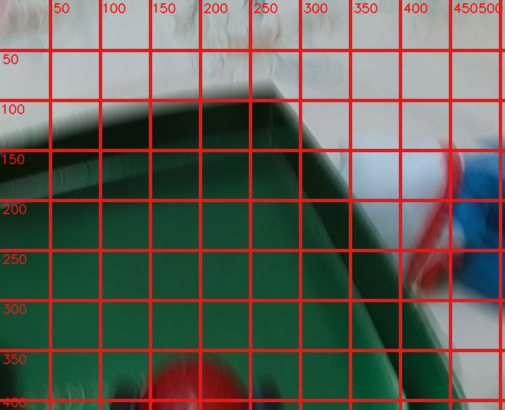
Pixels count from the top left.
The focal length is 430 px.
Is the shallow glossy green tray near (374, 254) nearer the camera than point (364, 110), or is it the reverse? shallow glossy green tray near (374, 254)
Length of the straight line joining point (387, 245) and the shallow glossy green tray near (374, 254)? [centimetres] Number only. 2.9
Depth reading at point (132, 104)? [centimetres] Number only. 27.2
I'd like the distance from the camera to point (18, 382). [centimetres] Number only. 13.0
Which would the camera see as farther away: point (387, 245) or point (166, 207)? point (166, 207)
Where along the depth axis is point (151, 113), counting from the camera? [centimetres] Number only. 22.0
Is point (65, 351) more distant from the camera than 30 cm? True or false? false
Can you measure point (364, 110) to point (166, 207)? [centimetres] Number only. 14.6
